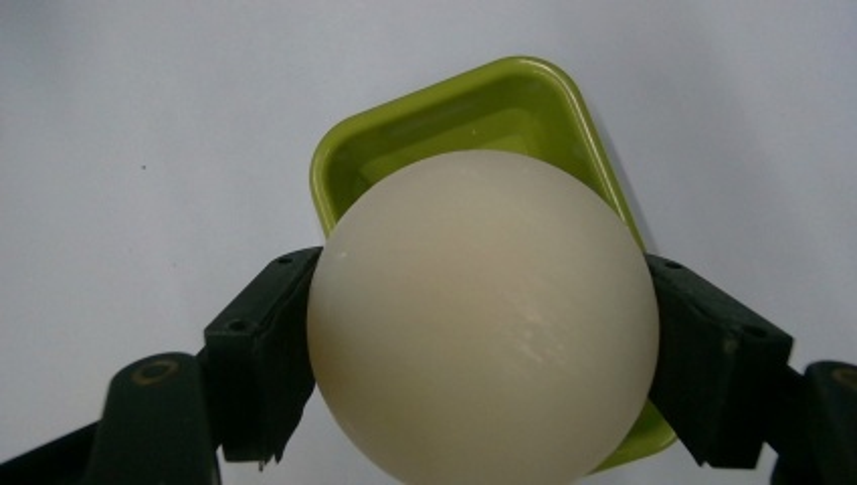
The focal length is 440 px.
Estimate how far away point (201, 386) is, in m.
0.062
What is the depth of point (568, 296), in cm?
7.2
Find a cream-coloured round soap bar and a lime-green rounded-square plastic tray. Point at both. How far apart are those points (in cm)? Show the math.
Cream-coloured round soap bar: at (484, 324), depth ≈ 7.0 cm
Lime-green rounded-square plastic tray: at (510, 108), depth ≈ 15.5 cm
Gap across the image ≈ 6.4 cm
Depth gap = 15.5 - 7.0 = 8.5 cm
Distance = sqrt(gap across the image^2 + depth gap^2) = sqrt(6.4^2 + 8.5^2) = 10.6 cm
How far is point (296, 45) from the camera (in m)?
0.187
